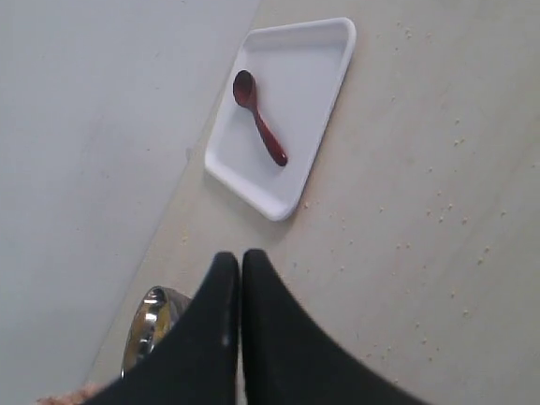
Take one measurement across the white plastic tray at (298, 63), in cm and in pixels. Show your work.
Physical size ≈ 20.0 cm
Opposite edges: (243, 198), (306, 22)
Size in the image = √((306 - 243)² + (198 - 22)²) = 187 px
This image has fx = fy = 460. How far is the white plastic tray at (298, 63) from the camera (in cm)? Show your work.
Distance = focal length × physical size / size in the image = 460 × 20.0 / 187 = 49.2 cm
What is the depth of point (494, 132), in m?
0.266
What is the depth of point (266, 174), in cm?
48.6
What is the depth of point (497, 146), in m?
0.262
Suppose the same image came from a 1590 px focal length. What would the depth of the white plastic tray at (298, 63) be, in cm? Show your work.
Distance = focal length × physical size / size in the image = 1590 × 20.0 / 187 = 170.1 cm
